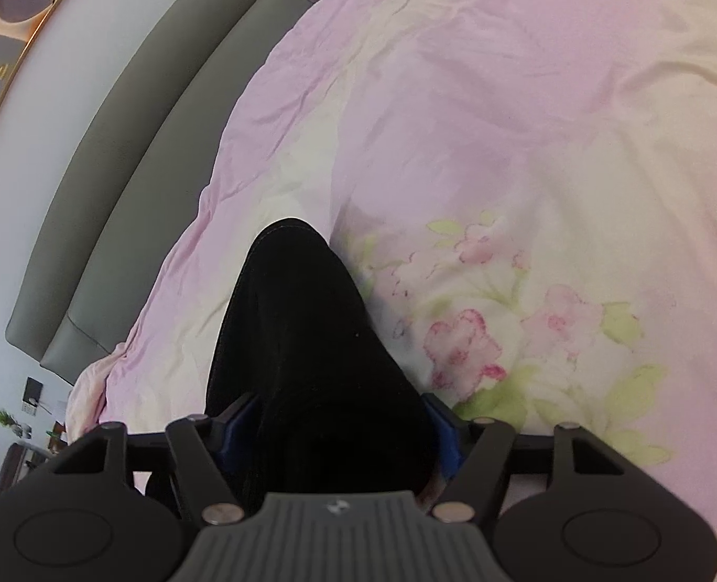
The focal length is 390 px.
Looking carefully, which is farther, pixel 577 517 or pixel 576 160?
pixel 576 160

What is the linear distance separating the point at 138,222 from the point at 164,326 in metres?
0.503

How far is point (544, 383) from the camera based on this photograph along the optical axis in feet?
0.374

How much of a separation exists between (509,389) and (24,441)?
7.335 feet

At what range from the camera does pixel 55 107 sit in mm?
852

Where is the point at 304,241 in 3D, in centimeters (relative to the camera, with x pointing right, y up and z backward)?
(-3.0, 2.8, -21.3)

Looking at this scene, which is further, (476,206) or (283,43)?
(283,43)

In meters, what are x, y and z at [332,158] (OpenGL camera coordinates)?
(-0.027, 0.139, -0.386)

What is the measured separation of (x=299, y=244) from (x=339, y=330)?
0.082 m

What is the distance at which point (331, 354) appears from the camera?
0.127 meters

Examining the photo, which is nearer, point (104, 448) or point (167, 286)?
point (104, 448)

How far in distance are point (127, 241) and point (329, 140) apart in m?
0.846

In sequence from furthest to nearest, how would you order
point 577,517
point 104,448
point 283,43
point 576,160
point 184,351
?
1. point 283,43
2. point 184,351
3. point 576,160
4. point 104,448
5. point 577,517

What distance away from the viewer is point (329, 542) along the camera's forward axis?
0.046 meters

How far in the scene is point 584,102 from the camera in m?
0.167

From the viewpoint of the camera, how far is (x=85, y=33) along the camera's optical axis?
77.8 centimetres

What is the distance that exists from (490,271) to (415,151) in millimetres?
115

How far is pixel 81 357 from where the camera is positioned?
1.082 m

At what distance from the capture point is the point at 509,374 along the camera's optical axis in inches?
4.89

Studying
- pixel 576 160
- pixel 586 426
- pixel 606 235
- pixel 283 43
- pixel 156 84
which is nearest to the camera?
pixel 586 426

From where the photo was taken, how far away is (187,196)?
94.8 cm

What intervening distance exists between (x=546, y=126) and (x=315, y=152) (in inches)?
12.26

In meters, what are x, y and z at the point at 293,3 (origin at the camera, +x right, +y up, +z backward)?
(-0.166, 0.783, -0.825)
